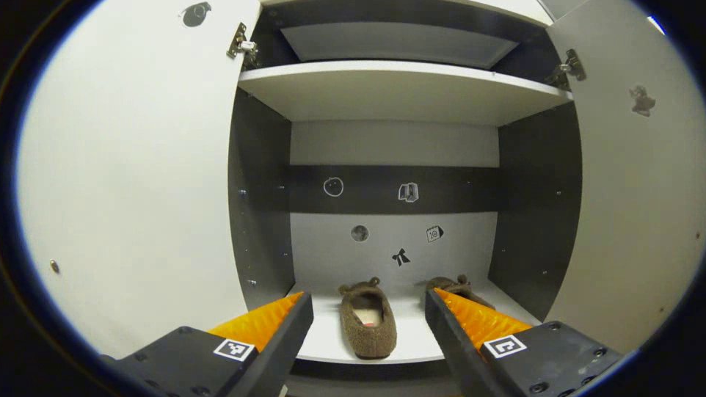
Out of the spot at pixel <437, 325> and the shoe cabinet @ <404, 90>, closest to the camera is the spot at pixel <437, 325>.
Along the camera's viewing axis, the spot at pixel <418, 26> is 30.2 centimeters out.
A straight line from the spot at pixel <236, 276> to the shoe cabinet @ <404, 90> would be 36.6 centimeters long.
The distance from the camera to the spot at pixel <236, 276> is 25.8 centimeters.
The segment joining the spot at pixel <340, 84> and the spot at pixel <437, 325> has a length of 31.9 centimeters.
